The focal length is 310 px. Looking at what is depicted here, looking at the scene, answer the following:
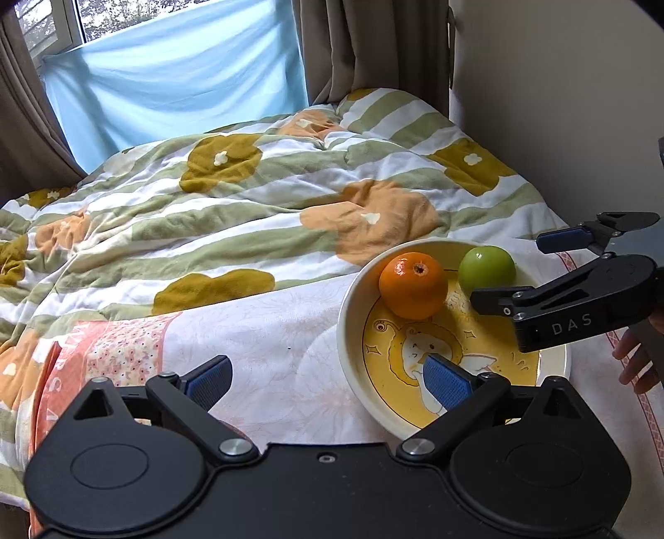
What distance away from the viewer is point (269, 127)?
38.29 inches

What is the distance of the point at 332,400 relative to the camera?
23.2 cm

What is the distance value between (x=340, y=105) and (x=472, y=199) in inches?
26.11

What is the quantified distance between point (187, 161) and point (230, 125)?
0.334 metres

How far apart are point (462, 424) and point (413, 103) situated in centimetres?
103.3

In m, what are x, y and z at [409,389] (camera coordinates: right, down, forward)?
(0.064, 0.078, 0.224)

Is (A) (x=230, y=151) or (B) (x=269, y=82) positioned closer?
(A) (x=230, y=151)

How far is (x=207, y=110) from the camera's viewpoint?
1126 mm

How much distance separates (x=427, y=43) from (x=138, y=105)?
1.252 metres

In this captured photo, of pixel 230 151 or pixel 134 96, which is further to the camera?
pixel 134 96

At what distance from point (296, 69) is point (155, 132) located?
685 millimetres

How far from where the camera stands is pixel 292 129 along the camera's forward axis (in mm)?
903

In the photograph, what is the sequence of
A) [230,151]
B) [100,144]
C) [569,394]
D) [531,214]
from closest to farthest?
[569,394]
[531,214]
[230,151]
[100,144]

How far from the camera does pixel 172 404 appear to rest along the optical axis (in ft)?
0.252

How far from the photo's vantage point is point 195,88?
1042 mm

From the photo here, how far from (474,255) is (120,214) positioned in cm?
88.7

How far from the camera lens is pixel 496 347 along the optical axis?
0.778 ft

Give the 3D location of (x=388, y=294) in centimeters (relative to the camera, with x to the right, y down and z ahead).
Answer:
(5.0, 0.6, 24.8)

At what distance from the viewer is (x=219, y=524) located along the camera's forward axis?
0.039 metres

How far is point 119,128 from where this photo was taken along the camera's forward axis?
1.039m

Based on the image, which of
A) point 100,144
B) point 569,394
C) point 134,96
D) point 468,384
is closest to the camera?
point 569,394

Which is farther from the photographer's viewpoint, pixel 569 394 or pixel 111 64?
pixel 111 64

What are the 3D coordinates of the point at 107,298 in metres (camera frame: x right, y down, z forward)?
(-0.501, 0.023, 0.579)
